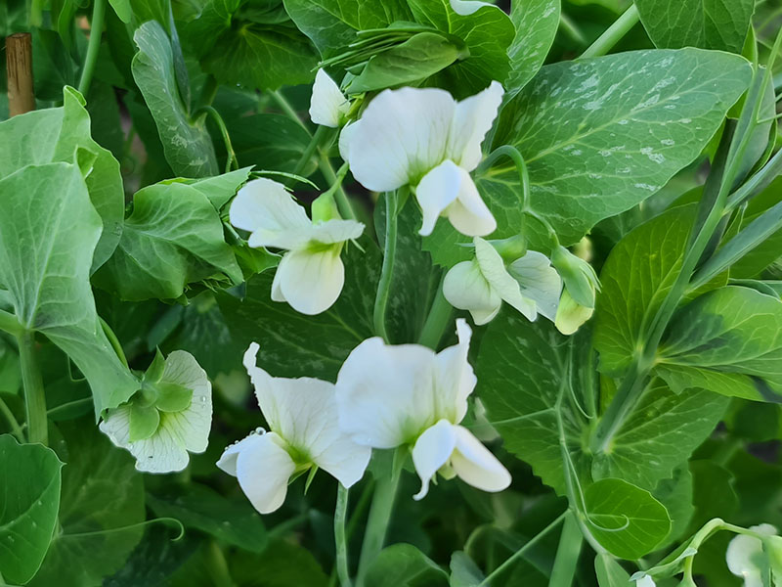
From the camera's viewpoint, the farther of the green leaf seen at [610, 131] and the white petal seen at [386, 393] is the green leaf.
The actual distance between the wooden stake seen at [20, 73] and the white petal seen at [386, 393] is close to 14.4 cm.
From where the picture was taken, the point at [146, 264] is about 27.8 cm away.
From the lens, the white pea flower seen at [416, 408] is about 23.9 cm away.
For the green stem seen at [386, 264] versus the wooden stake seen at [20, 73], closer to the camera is the green stem.
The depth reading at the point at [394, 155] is 23.6 cm.
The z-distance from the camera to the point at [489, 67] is 28.1 cm.
